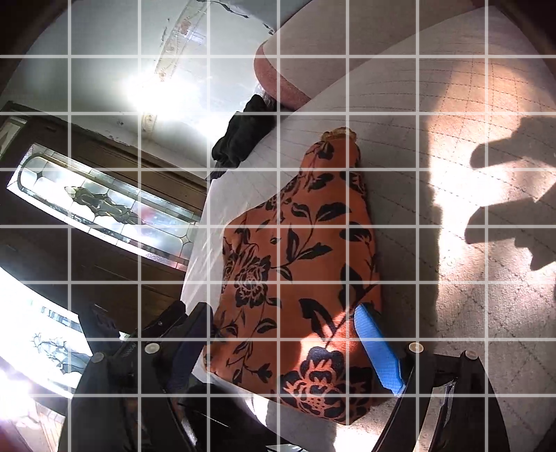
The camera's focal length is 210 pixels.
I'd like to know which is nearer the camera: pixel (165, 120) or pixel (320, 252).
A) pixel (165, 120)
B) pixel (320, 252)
B)

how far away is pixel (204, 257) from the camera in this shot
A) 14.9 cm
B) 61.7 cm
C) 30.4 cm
B)

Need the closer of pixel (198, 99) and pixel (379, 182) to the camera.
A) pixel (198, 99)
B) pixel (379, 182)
B)

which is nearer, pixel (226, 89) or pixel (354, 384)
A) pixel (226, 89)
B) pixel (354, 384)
B)

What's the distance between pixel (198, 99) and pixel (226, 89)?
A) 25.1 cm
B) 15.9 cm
B)

